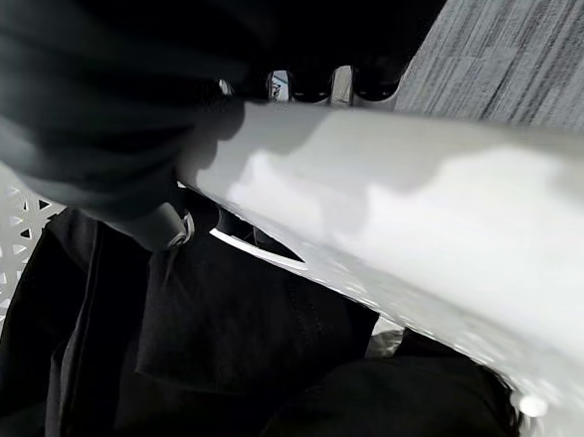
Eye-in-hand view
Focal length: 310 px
The distance from the camera to the spot at pixel (x=290, y=108) is 2.6 inches.
Looking through the camera, the spot at pixel (x=524, y=30) is about 26.9 inches away.
The segment joining the spot at pixel (x=209, y=160) and the spot at pixel (x=491, y=380) has a length of 4.9 inches.
A string stretched from the spot at pixel (x=290, y=108) to the spot at pixel (x=317, y=98) would measure 0.5 inches.
From where the picture was taken, the spot at pixel (x=317, y=98) is about 3.1 inches away.
The camera is separated from the spot at pixel (x=491, y=380) by 4.5 inches.
The distance between the camera and the spot at pixel (x=209, y=160) comes out to 2.9 inches.
Taking depth into account, the spot at pixel (x=524, y=30) and the spot at pixel (x=411, y=293) are 33.8 inches apart.
